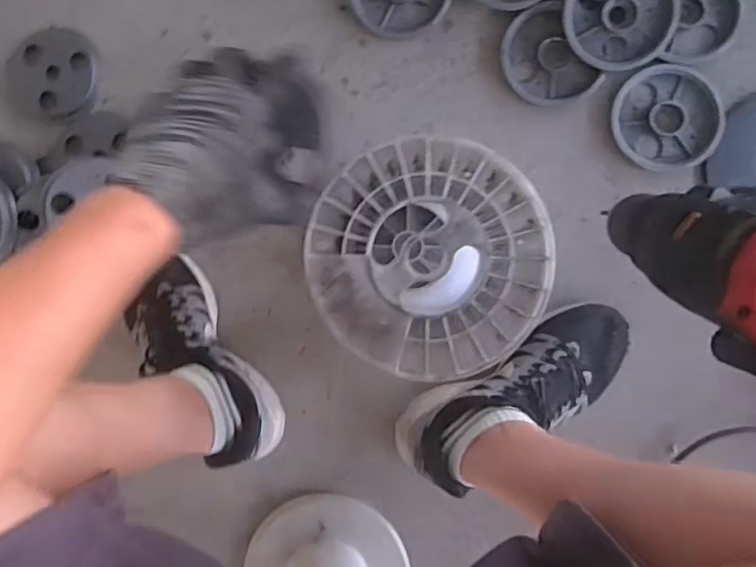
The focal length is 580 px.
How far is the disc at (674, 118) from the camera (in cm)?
68.2
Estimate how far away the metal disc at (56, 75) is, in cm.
74.0
